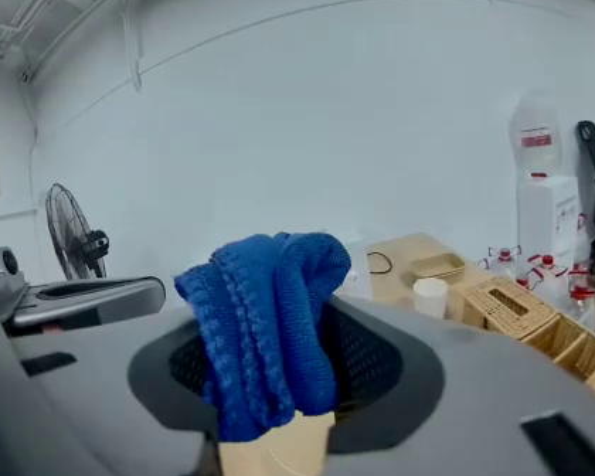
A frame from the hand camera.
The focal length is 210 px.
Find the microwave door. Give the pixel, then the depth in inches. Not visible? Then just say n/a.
n/a
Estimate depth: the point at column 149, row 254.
Around 56.2 inches.
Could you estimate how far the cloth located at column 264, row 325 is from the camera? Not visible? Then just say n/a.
Around 3.1 inches.
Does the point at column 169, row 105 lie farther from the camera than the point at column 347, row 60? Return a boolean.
True
